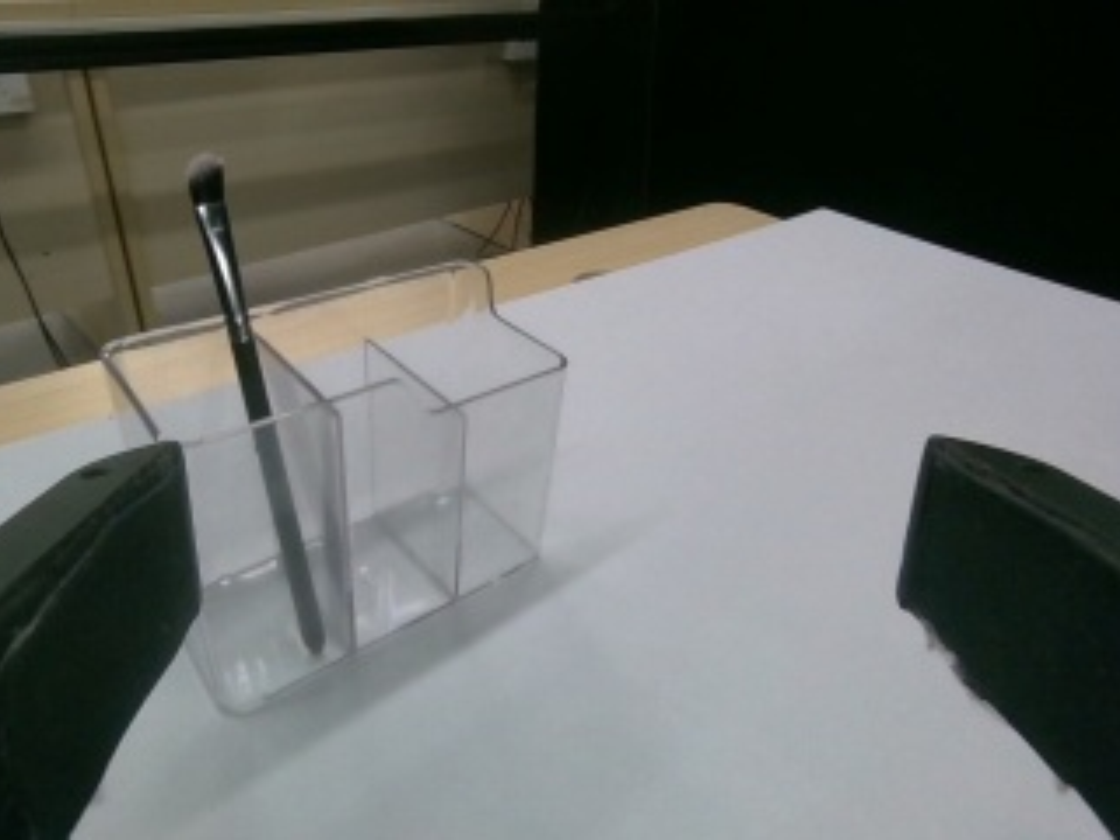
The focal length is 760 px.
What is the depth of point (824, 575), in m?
0.29
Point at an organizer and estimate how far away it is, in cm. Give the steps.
Location: (351, 365)
Endpoints: (315, 300), (411, 622)
Apparent size = √((411 − 315)² + (622 − 300)²) = 336 px
Real size ≈ 11.1 cm
Distance = focal length × real size / apparent size = 760 × 11.1 / 336 = 25.1 cm
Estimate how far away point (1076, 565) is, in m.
0.07
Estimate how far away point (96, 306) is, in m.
1.44
